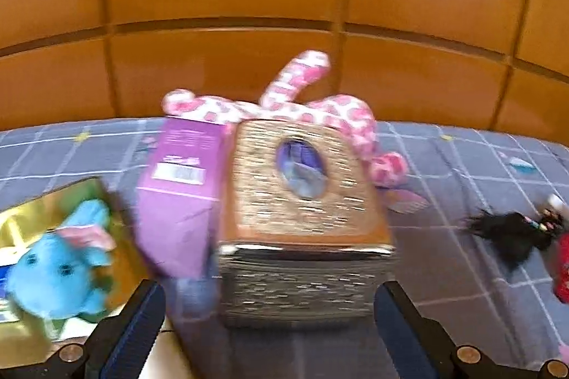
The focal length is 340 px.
- the shiny gold box at (309, 259)_width: 11cm
- the blue plush toy at (52, 281) distance from lens: 22cm
- the shiny gold box at (309, 259) z distance from camera: 21cm
